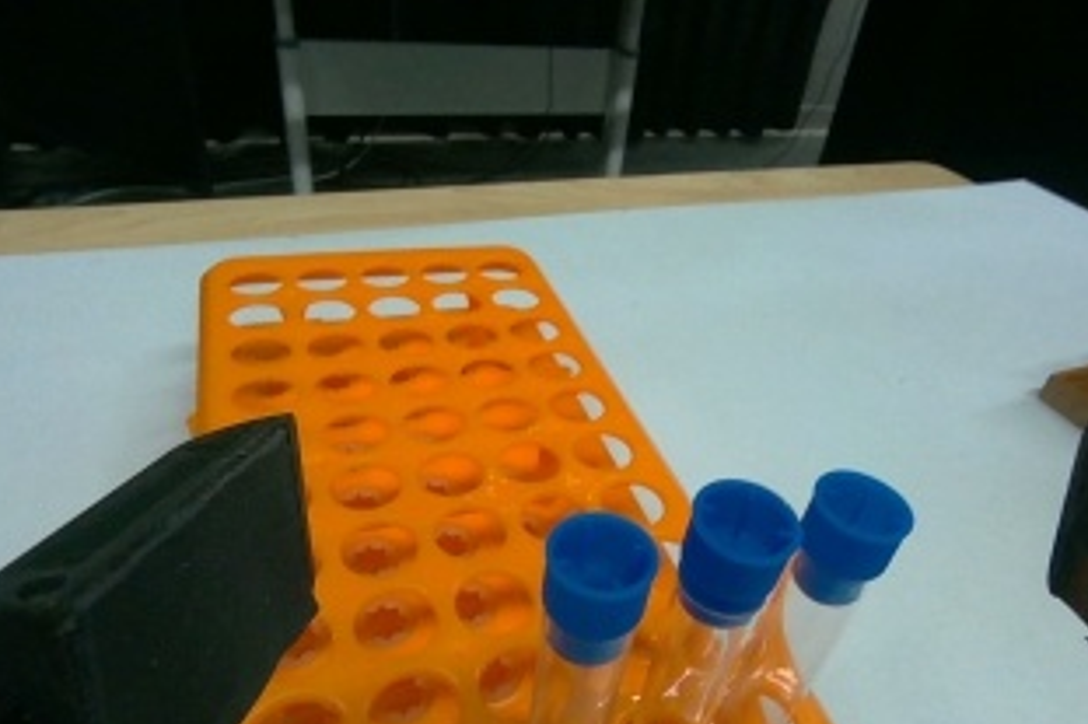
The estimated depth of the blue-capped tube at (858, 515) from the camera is 0.12 metres.
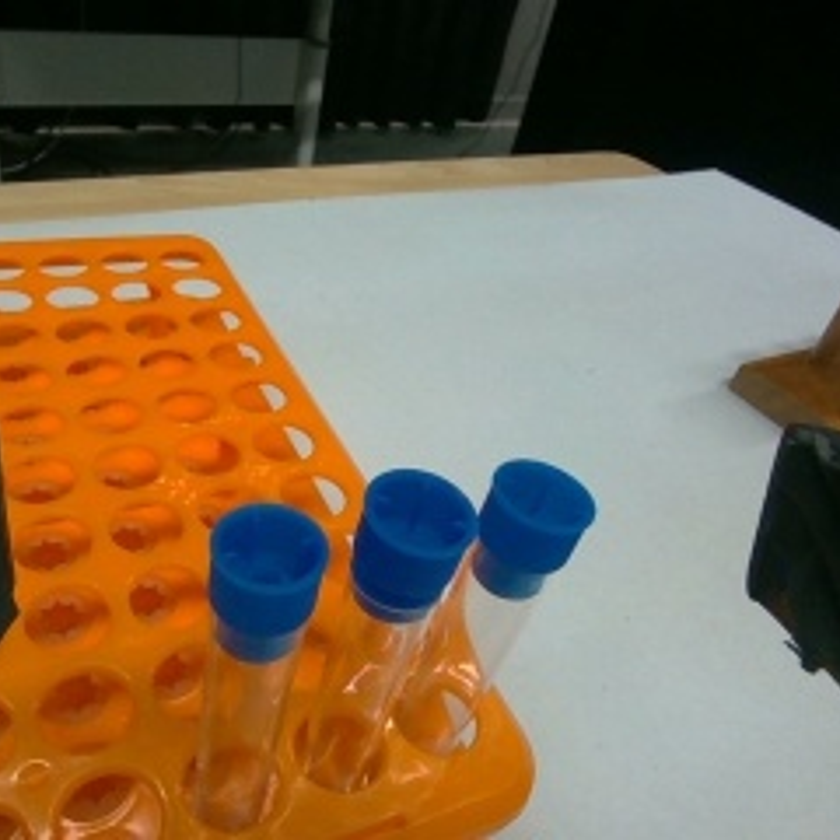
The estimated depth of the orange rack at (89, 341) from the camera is 0.26 metres.
